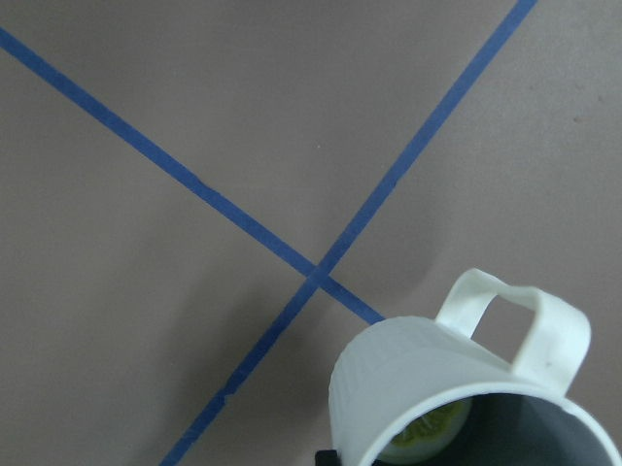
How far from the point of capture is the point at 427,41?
0.939 ft

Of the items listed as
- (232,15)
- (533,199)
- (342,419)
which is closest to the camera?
(342,419)

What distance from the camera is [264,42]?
282 millimetres

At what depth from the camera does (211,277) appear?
296mm

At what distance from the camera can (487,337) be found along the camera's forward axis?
0.308 meters

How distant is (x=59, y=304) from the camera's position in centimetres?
29.3

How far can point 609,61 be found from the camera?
29.3 centimetres

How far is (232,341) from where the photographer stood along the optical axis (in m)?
0.301

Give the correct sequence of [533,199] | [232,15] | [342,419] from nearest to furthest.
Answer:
[342,419], [232,15], [533,199]

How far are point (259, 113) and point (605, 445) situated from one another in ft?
0.788

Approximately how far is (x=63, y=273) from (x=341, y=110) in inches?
8.15

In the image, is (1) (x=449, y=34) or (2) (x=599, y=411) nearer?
(1) (x=449, y=34)

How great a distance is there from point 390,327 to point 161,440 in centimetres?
19.7

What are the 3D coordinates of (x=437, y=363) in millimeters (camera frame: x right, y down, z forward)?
(43, 44, 154)

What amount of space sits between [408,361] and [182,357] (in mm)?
189

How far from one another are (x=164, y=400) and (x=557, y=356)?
24.6 centimetres

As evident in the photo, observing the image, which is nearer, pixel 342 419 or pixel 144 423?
pixel 342 419

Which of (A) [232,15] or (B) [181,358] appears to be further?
(B) [181,358]

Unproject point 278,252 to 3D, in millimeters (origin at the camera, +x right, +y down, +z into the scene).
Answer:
(-22, 11, 296)

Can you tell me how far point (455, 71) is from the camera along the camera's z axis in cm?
28.9

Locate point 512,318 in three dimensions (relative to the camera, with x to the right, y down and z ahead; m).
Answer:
(0.137, 0.057, 0.308)

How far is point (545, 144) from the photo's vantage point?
0.296 meters

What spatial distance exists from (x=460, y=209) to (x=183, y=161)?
182 millimetres
